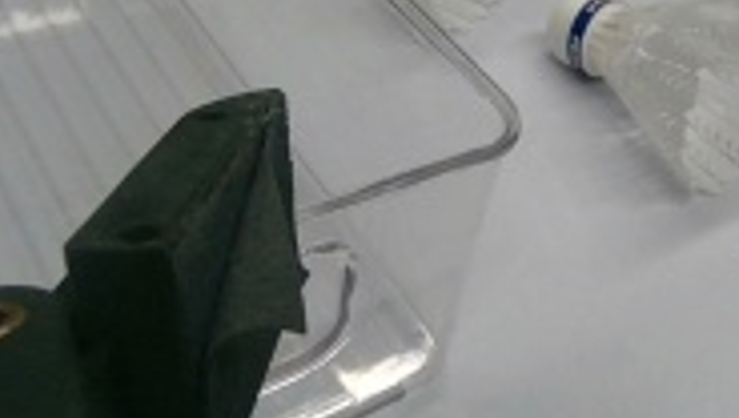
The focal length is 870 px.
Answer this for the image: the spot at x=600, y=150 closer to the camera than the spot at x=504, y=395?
no
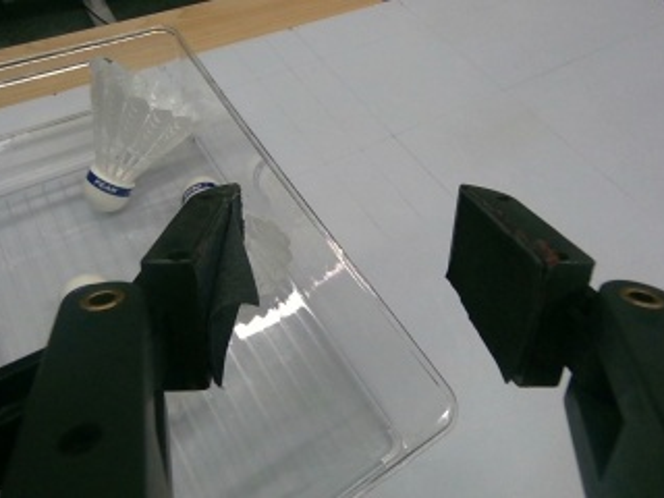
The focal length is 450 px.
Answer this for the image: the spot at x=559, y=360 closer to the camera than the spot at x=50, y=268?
yes
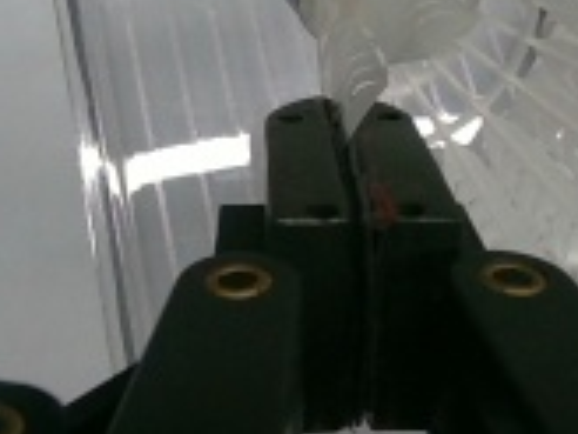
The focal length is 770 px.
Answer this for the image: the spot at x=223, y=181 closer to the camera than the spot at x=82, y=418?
no
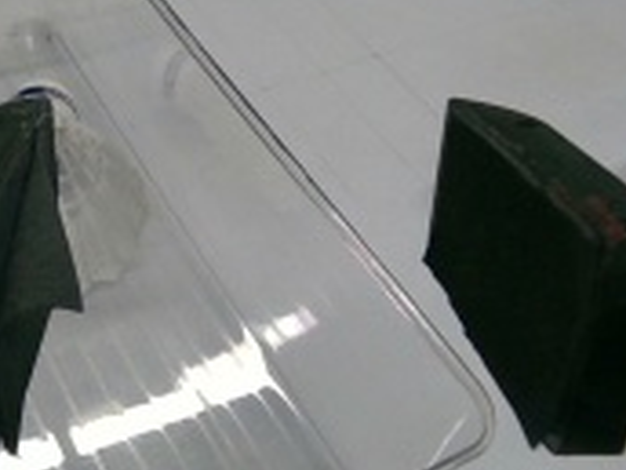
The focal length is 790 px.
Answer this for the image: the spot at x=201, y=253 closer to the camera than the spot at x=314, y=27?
yes
